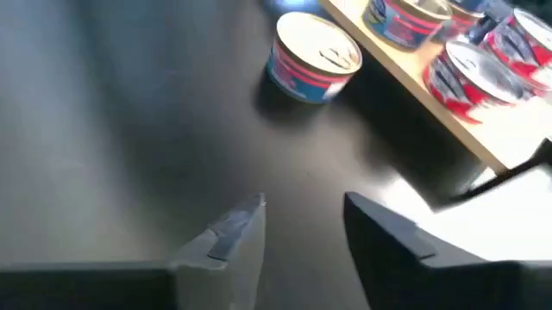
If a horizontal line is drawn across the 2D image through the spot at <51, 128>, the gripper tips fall below it.
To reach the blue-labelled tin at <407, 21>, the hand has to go right.
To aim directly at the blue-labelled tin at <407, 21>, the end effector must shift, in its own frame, up.
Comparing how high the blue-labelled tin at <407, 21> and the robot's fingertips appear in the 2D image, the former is higher.
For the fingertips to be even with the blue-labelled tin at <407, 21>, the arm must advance 0.21 m.
